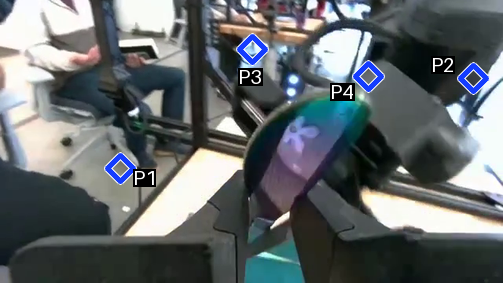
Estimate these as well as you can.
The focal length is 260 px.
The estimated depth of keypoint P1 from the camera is 61 in.
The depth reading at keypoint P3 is 99 in.
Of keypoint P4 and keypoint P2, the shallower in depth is keypoint P4.
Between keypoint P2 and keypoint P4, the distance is 4 in.
